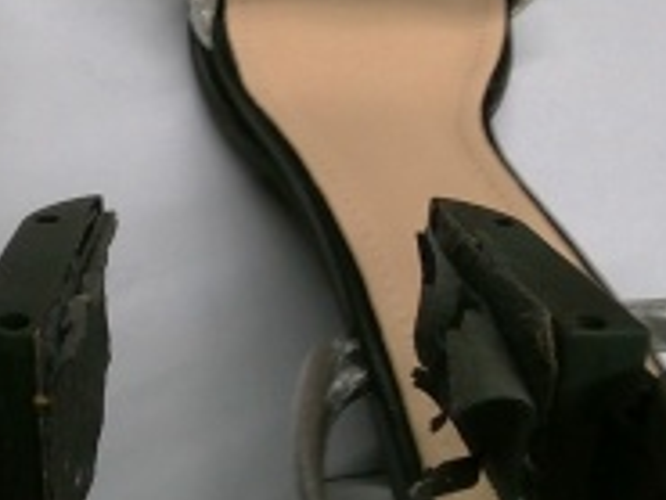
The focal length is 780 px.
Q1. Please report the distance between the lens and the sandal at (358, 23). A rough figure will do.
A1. 8 inches

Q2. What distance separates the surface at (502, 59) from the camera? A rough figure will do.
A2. 8 inches

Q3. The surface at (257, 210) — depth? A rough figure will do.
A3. 7 inches

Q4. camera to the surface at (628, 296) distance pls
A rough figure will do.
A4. 8 inches

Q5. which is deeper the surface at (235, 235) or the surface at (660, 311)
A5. the surface at (235, 235)

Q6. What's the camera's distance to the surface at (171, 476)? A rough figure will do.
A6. 6 inches

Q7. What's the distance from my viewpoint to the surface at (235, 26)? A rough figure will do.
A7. 7 inches

